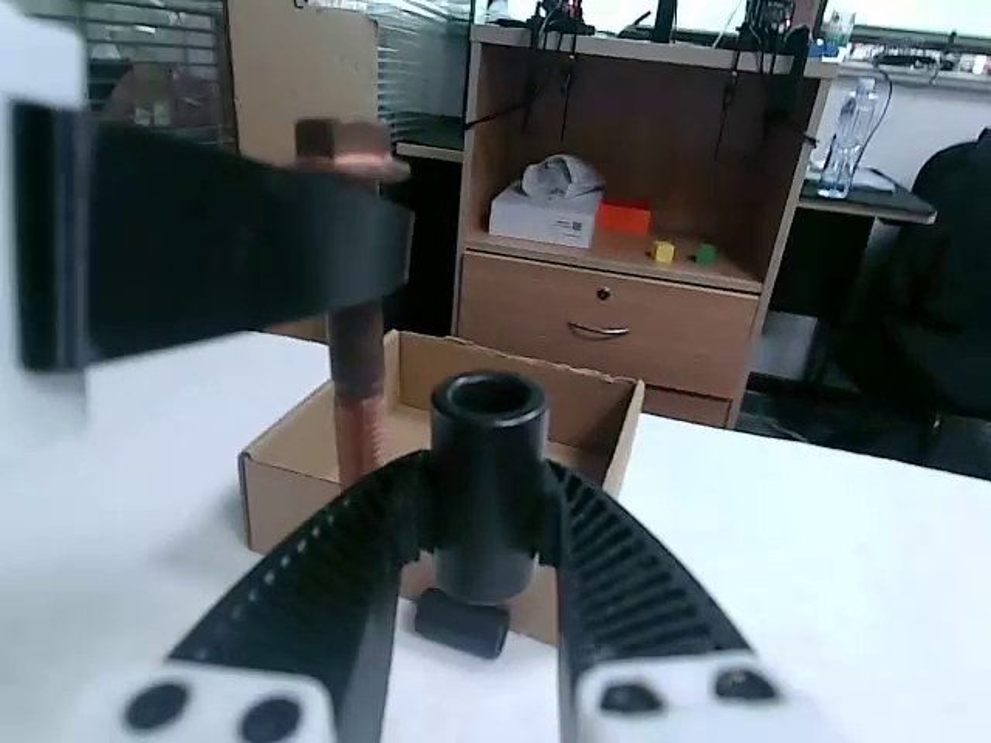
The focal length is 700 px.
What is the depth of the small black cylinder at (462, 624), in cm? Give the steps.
True size: about 4.2 cm
Edges: (415, 612), (505, 636)
Size in pixels = sqrt((505 - 415)^2 + (636 - 612)^2) = 93 px
Distance = focal length * true size / size in pixels = 700 * 4.2 / 93 = 31.6 cm
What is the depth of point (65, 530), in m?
0.364
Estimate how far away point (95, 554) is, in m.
0.350
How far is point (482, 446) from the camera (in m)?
0.118
